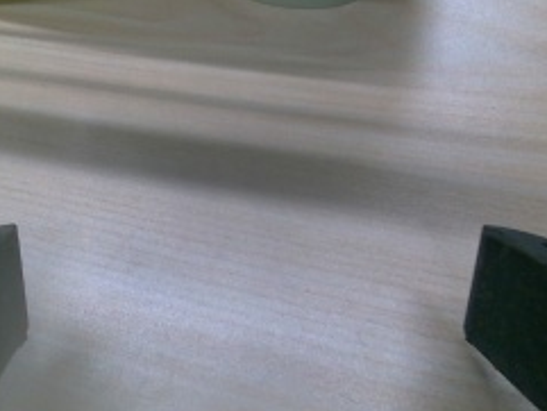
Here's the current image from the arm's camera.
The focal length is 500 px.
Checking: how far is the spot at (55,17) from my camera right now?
Around 161 mm.

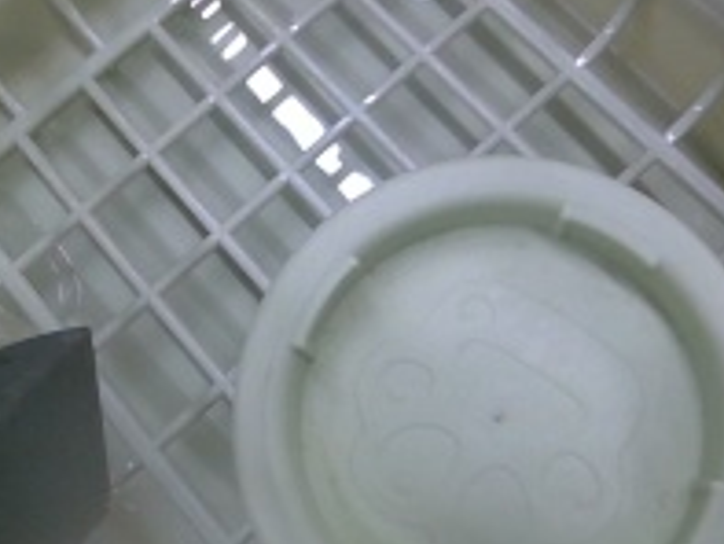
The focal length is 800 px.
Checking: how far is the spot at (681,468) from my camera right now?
Around 117 mm.

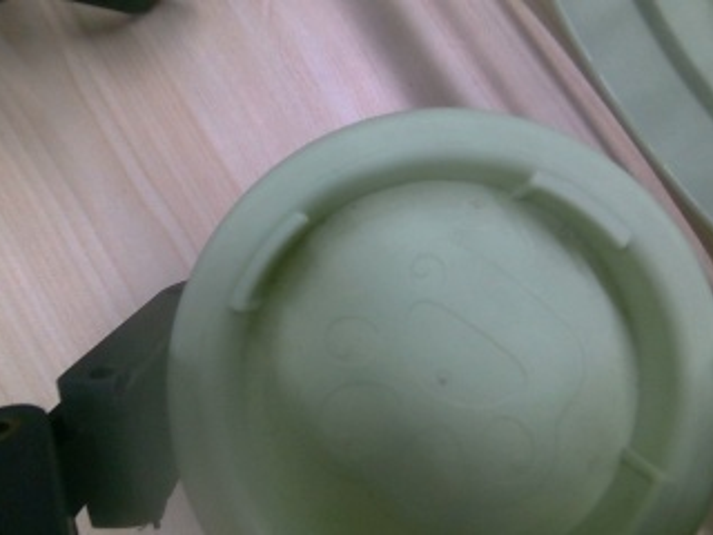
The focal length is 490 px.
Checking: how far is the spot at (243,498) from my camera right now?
Around 69 mm.

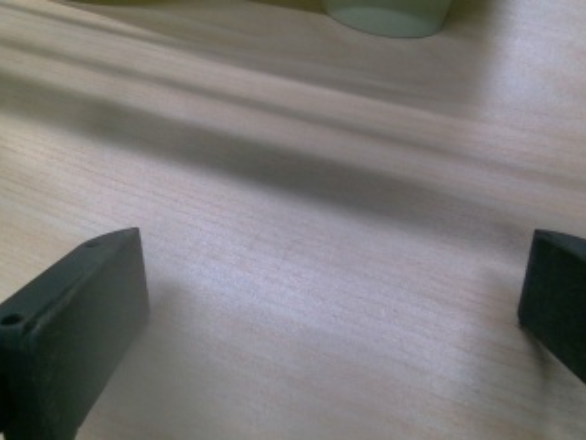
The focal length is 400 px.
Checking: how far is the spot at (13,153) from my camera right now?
Around 126 mm.

